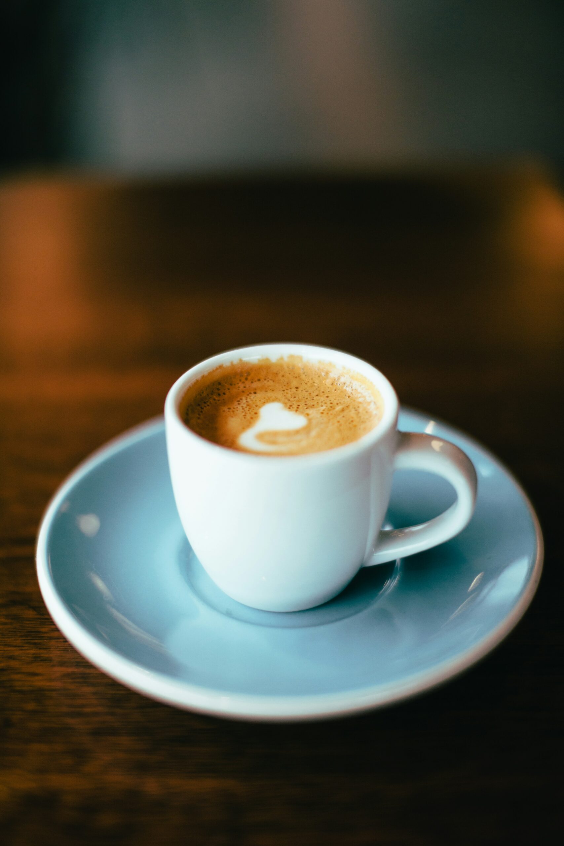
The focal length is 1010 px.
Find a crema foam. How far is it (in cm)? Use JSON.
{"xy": [282, 406], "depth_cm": 29.4}
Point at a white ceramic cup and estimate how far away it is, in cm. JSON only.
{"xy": [304, 498], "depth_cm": 25.0}
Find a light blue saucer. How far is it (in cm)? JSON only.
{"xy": [277, 654], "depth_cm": 24.7}
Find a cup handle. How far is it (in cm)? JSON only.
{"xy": [445, 521], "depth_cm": 27.2}
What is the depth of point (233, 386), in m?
0.302
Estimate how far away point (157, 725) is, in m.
0.242
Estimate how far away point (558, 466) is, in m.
0.344
